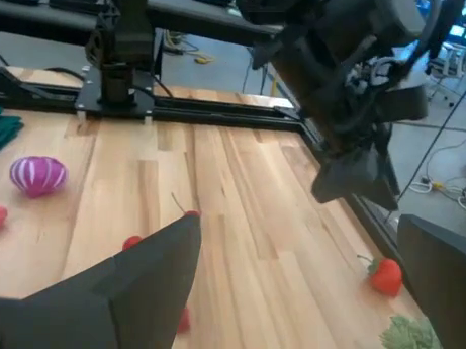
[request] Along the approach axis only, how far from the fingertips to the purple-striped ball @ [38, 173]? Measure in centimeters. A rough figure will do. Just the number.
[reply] 25
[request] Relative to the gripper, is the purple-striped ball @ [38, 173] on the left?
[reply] Yep.
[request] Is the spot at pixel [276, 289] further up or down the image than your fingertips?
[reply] Down.
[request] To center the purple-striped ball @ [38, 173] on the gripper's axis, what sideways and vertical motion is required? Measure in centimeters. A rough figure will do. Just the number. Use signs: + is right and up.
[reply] (-28, -8)
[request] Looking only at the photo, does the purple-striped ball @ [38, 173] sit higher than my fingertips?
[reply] Yep.
